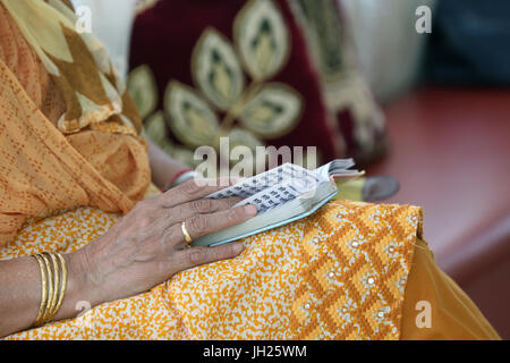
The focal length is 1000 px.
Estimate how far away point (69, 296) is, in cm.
86.4
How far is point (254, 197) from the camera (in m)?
0.88
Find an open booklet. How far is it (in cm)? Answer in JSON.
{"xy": [281, 197], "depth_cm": 87.0}
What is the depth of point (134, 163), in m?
1.00
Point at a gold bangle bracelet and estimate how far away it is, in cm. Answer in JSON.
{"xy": [51, 286], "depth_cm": 86.1}
